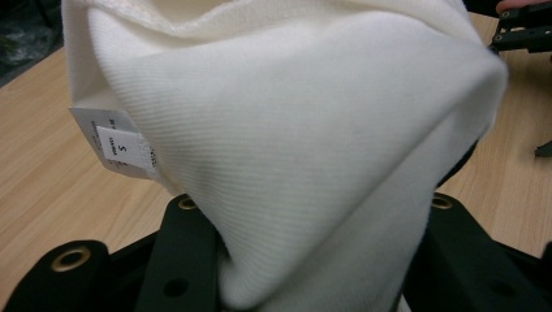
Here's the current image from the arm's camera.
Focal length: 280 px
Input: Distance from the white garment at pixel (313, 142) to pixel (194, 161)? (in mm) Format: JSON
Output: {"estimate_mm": 26}
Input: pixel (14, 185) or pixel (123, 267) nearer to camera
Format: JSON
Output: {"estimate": "pixel (123, 267)"}
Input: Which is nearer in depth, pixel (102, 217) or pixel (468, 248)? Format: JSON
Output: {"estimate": "pixel (468, 248)"}
